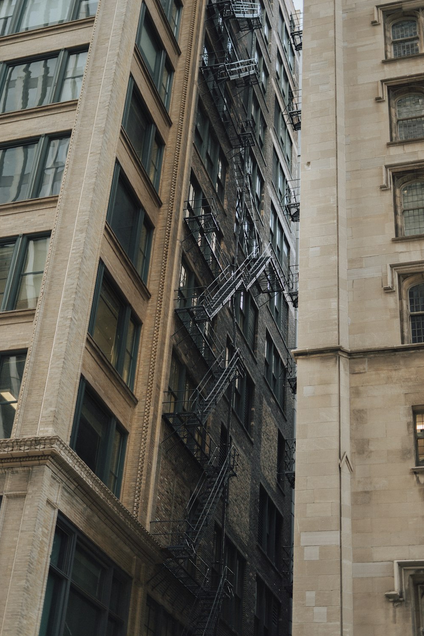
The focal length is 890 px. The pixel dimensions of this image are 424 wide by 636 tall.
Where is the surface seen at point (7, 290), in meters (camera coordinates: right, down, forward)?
(-6.34, -0.85, 27.67)

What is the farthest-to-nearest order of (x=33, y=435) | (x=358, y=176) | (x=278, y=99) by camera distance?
(x=278, y=99), (x=358, y=176), (x=33, y=435)

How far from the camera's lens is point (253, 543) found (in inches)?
1721

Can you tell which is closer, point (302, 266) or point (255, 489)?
point (302, 266)

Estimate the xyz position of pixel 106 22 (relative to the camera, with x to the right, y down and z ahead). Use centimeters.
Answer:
(-394, -1106, 3341)

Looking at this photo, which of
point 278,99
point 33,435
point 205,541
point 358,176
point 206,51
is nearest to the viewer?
point 33,435

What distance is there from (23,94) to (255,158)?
21.8 metres

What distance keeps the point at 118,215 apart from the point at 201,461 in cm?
1088

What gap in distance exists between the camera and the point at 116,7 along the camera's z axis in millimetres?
33626

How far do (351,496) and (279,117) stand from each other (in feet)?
143

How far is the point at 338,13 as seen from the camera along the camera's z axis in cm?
3312

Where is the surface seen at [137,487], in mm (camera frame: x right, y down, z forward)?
(-2450, 5603, 29391)

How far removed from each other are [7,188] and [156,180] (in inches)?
294

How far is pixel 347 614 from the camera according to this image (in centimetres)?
2145

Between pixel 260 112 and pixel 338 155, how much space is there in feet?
90.7

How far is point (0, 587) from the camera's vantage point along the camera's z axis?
21.4 metres

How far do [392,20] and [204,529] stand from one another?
20.4 meters

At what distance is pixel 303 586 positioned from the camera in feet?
72.7

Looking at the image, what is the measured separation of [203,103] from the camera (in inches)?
1667

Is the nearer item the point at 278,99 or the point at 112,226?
the point at 112,226

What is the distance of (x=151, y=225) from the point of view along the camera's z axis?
114 ft

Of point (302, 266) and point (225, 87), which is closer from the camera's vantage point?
point (302, 266)

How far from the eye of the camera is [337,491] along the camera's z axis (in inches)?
911
